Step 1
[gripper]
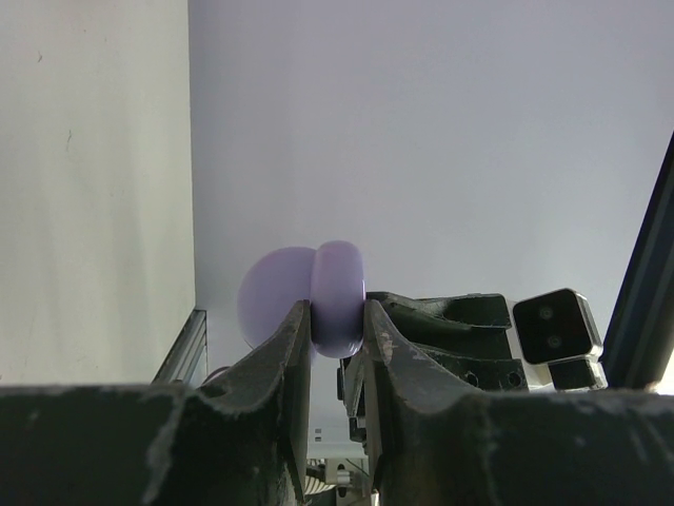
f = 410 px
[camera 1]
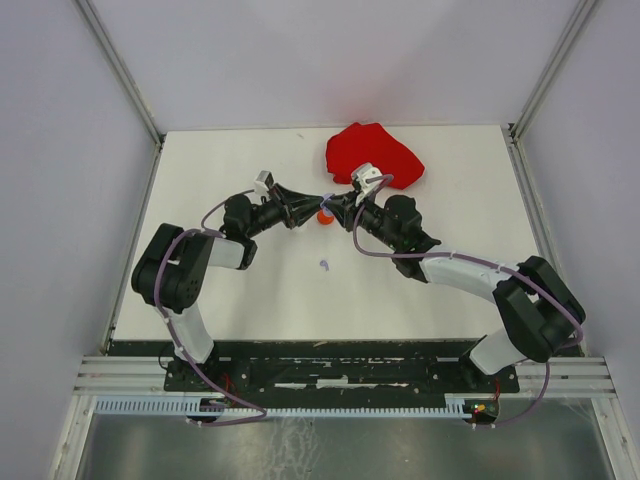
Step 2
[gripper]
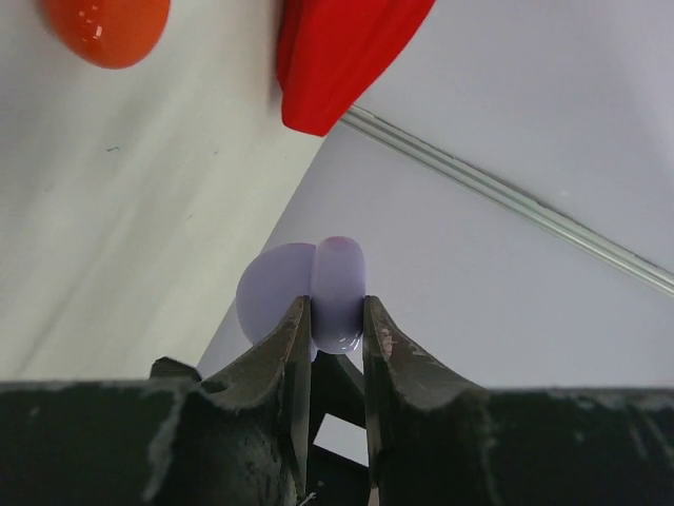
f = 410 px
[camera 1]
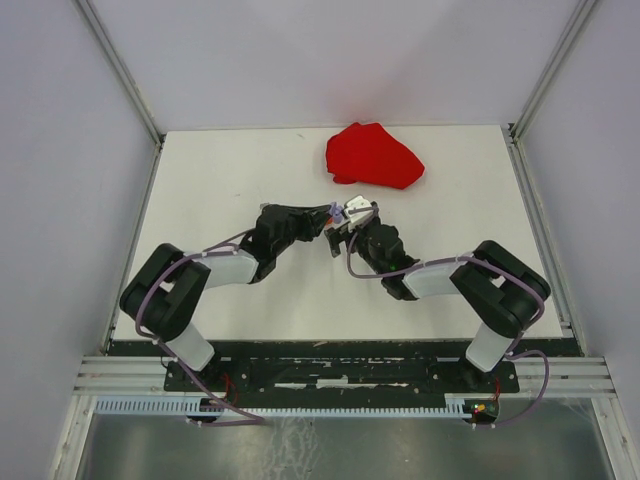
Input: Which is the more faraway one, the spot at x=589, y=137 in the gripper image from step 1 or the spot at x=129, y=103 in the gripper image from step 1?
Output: Comparing the spot at x=589, y=137 in the gripper image from step 1 with the spot at x=129, y=103 in the gripper image from step 1, the object at greater depth is the spot at x=589, y=137 in the gripper image from step 1.
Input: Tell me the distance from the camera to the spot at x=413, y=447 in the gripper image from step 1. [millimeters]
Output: The distance between the camera and the spot at x=413, y=447 in the gripper image from step 1 comes out to 51 mm.
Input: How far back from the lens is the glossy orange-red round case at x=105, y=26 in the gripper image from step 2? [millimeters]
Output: The glossy orange-red round case at x=105, y=26 in the gripper image from step 2 has a depth from the camera of 137 mm.
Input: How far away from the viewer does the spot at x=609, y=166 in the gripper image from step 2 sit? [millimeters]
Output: Looking through the camera, the spot at x=609, y=166 in the gripper image from step 2 is about 631 mm away.
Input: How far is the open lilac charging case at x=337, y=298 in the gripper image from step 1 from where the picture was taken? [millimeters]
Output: From the lens, the open lilac charging case at x=337, y=298 in the gripper image from step 1 is about 140 mm away.
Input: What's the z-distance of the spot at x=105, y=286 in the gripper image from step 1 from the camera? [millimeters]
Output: The depth at the spot at x=105, y=286 in the gripper image from step 1 is 382 mm.
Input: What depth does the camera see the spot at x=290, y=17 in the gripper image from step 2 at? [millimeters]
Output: Measured from the camera, the spot at x=290, y=17 in the gripper image from step 2 is 297 mm away.
